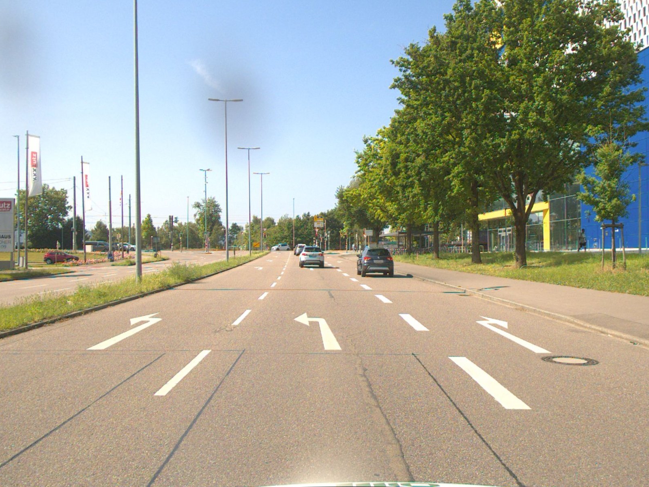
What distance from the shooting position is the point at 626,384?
7.18 metres

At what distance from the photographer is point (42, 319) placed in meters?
12.6

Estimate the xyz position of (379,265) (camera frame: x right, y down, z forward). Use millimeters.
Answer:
(2828, 1099, 33800)

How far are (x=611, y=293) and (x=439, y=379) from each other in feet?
40.4

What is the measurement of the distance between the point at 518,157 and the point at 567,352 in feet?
89.8

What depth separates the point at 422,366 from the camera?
8.28 meters

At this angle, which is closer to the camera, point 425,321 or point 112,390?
point 112,390

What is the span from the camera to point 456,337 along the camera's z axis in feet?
36.0

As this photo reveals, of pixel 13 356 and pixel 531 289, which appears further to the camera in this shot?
pixel 531 289

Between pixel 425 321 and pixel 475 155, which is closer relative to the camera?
pixel 425 321

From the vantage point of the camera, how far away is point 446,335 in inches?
441

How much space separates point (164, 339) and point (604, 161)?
20.8 meters

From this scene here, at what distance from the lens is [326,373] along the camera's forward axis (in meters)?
7.70

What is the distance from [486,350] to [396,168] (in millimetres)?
34786

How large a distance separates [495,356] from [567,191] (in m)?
38.5

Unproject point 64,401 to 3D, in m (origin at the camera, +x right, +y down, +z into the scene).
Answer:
(-2.50, 1.45, 6.43)

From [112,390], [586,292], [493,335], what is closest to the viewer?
[112,390]

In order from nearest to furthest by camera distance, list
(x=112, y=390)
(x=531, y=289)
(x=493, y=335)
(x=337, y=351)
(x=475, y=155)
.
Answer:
1. (x=112, y=390)
2. (x=337, y=351)
3. (x=493, y=335)
4. (x=531, y=289)
5. (x=475, y=155)

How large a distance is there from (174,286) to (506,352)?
1634cm

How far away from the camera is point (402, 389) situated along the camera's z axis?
22.6 feet

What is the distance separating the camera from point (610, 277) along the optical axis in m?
21.5

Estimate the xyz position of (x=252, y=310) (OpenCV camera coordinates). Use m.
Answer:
(-1.65, 1.48, 15.25)

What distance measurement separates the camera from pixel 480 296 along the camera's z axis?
67.7 feet
